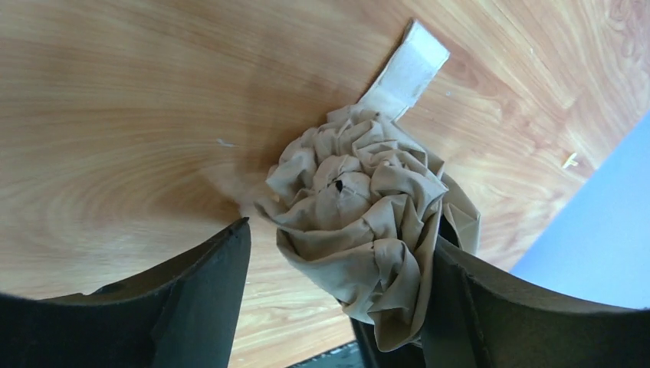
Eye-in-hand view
The z-distance from the camera to the spot at x=339, y=22 is 119 millimeters.
The spot at x=166, y=96 has a depth from the camera of 100 millimeters.
The estimated distance from the spot at x=63, y=196 to the spot at x=166, y=96 is 44 millimeters.
The spot at x=448, y=208 lies at a distance from the spot at x=415, y=131 of about 65 millimeters.
The z-distance from the camera to the spot at x=415, y=131 is 186 millimeters.
The spot at x=281, y=345 lies at a distance from the spot at x=339, y=22 of about 226 millimeters.
From the viewpoint of this photo, the spot at x=281, y=345 is 250 millimeters away.
Judging by eye, the spot at x=63, y=196 is 100 millimeters from the camera.
